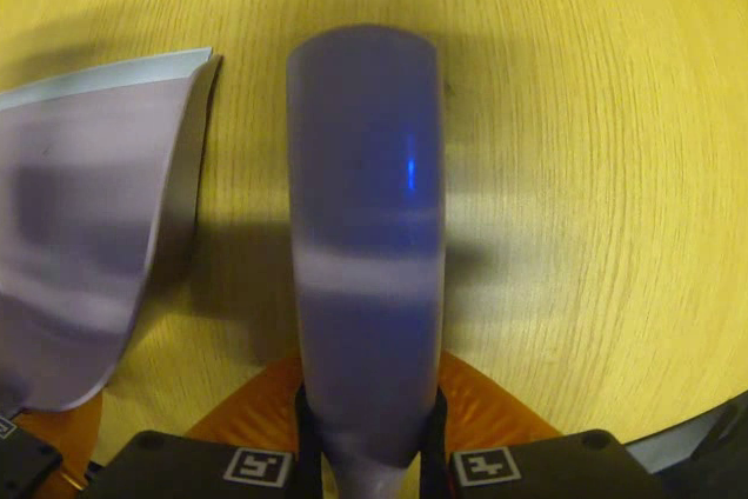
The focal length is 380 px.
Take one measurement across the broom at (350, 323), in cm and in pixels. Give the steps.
Actual span ≈ 3.5 cm
Edge pixels: (299, 325), (442, 321)
Apparent span = √((442 - 299)² + (325 - 321)²) = 143 px
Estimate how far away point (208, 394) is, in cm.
14.6
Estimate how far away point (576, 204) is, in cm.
13.2
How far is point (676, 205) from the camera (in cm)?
12.9
